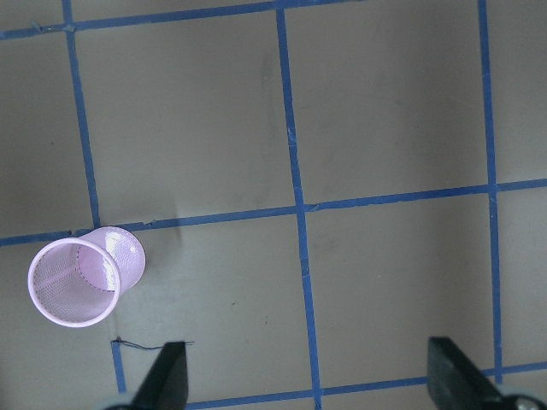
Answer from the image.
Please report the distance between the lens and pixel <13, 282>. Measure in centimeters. 49.0 centimeters.
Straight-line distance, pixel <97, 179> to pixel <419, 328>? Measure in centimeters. Roughly 44.0 centimeters in a straight line.
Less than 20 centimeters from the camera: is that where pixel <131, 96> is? No
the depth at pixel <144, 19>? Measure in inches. I'd estimate 18.0 inches.
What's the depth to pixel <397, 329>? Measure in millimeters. 507 millimeters or so.
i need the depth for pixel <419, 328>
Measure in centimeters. Approximately 50.7 centimeters.
